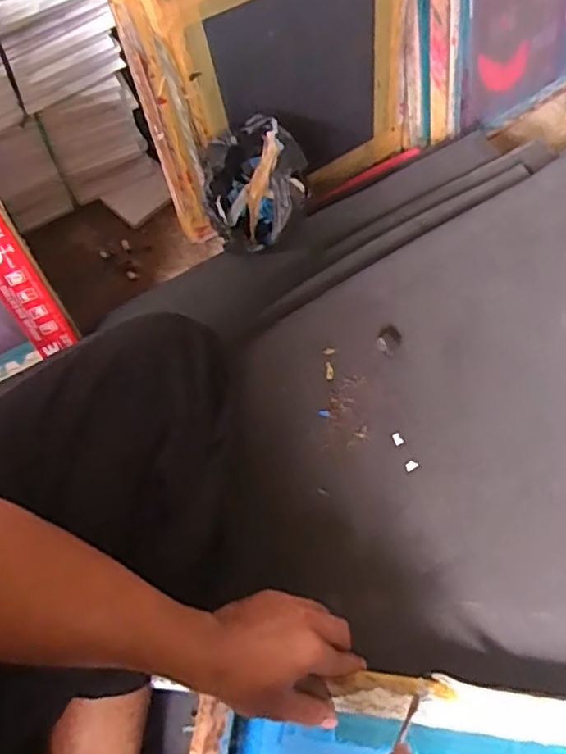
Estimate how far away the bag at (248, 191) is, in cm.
81.6
